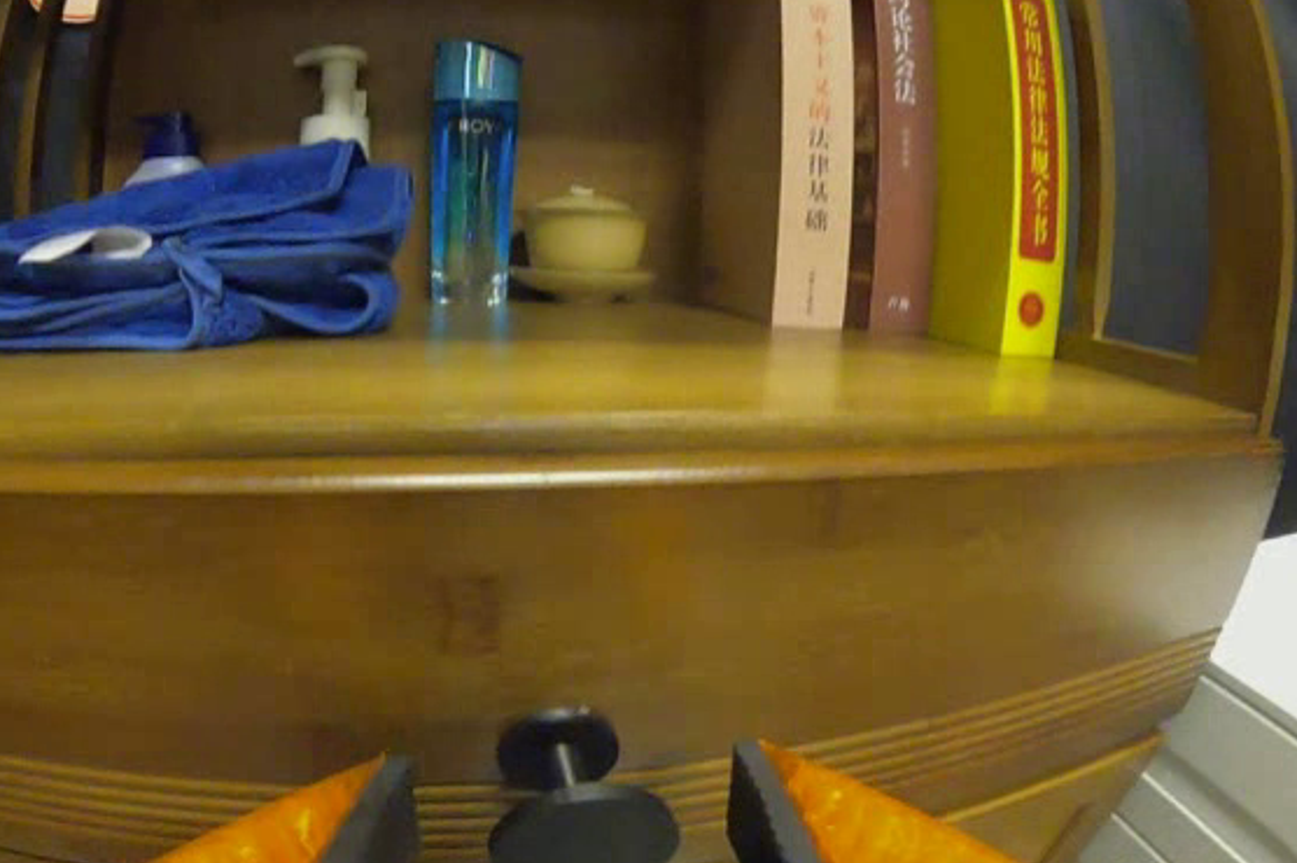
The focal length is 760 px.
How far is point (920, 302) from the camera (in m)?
0.380
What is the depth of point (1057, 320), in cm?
32.3
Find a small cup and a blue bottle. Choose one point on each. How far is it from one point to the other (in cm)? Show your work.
Small cup: pixel (584, 227), depth: about 44.1 cm
Blue bottle: pixel (470, 64), depth: about 40.9 cm
Gap across the image: about 13.9 cm
Depth gap = 44.1 - 40.9 = 3.2 cm
Total distance = sqrt(gap across the image^2 + depth gap^2) = sqrt(13.9^2 + 3.2^2) = 14.3 cm
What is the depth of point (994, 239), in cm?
32.0
